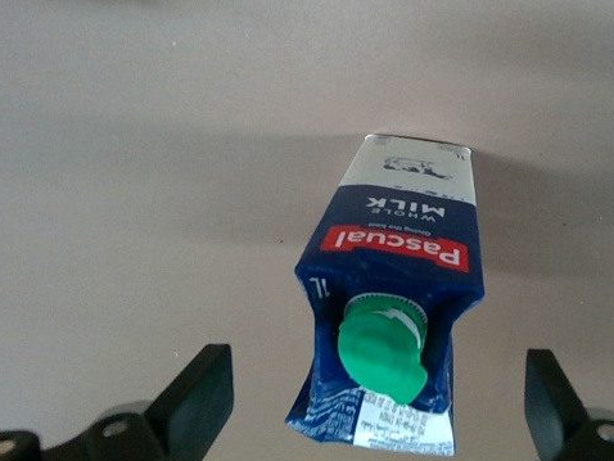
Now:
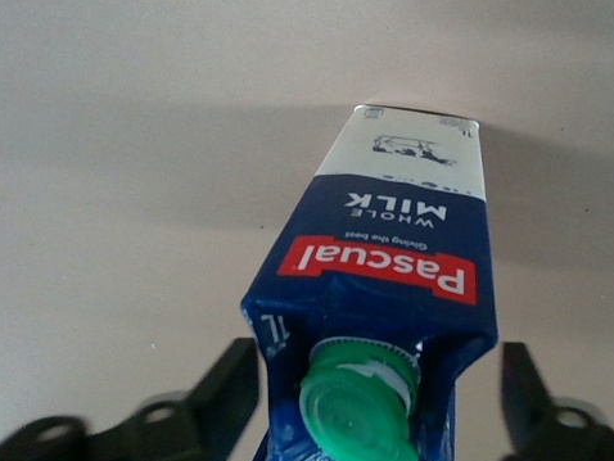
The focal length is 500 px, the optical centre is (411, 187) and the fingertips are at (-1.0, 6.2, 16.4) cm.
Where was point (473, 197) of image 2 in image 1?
[465, 202]
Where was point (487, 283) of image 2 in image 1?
[476, 258]
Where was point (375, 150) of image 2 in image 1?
[386, 168]
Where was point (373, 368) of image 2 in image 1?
[393, 313]
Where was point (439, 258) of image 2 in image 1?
[440, 241]
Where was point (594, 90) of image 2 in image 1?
[570, 121]
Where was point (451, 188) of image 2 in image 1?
[448, 195]
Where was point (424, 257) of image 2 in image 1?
[429, 240]
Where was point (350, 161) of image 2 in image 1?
[366, 175]
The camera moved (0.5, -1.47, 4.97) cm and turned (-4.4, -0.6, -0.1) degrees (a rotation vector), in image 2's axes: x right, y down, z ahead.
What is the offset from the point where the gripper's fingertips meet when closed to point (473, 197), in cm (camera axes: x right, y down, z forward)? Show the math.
Same point in image 1: (465, 202)
Lens distortion: small
Corrected for the turn = (465, 202) rotated by (4.4, 0.6, 0.1) degrees = (470, 164)
Shift in y = 164 - 197 = -33 px
Pixels from centre = 164 - 187 = -23 px
Depth = (focal length · move down - pixels from centre · move ahead) / shift = (500 · (-1.47) - (-23) · 4.97) / (-33) = (-735 - (-114.31)) / (-33) = -620.69 / (-33) = 18.8 cm
Right of the camera = (x - centre x) · depth / focal length = (473 - 411) · 18.8 / 500 = 2.3 cm
Down from the camera = (y - centre y) · depth / focal length = (197 - 187) · 18.8 / 500 = 0.4 cm
From the fingertips = (right, down, depth) - fingertips = (2.3, 0.4, 18.8) - (-1.0, 6.2, 16.4) = (3.3, -5.8, 2.4) cm
Would closing now pinch that exact spot? no
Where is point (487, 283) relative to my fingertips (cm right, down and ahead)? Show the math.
Same point in image 1: (476, 258)
Lens distortion: small
Corrected for the turn = (476, 258) rotated by (4.4, 0.6, 0.1) degrees = (481, 219)
Shift in y = 219 - 283 = -64 px
Pixels from centre = 219 - 187 = 32 px
Depth = (focal length · move down - pixels from centre · move ahead) / shift = (500 · (-1.47) - 32 · 4.97) / (-64) = (-735 - 159.04) / (-64) = -894.04 / (-64) = 14.0 cm
Right of the camera = (x - centre x) · depth / focal length = (487 - 411) · 14.0 / 500 = 2.1 cm
Down from the camera = (y - centre y) · depth / focal length = (283 - 187) · 14.0 / 500 = 2.7 cm
From the fingertips = (right, down, depth) - fingertips = (2.1, 2.7, 14.0) - (-1.0, 6.2, 16.4) = (3.1, -3.5, -2.4) cm
Would closing now pinch that exact spot? no
